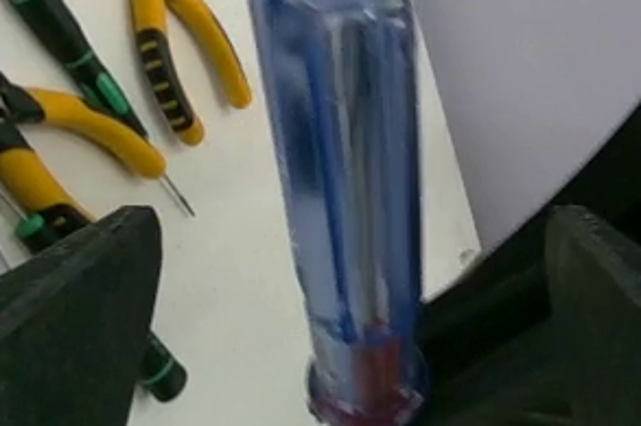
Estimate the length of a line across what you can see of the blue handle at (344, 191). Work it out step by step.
Actual span ≈ 1.9 cm
Opposite edges: (286, 201), (418, 180)
Span in the image = sqrt((418 - 286)^2 + (201 - 180)^2) = 134 px
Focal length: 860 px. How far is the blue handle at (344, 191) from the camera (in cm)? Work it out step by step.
Depth = focal length * actual span / span in the image = 860 * 1.9 / 134 = 12.2 cm
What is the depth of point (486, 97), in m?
0.862
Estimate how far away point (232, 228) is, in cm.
44.7
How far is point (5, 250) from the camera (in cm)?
30.8
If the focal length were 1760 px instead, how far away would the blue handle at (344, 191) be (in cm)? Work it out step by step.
Depth = focal length * actual span / span in the image = 1760 * 1.9 / 134 = 25.0 cm
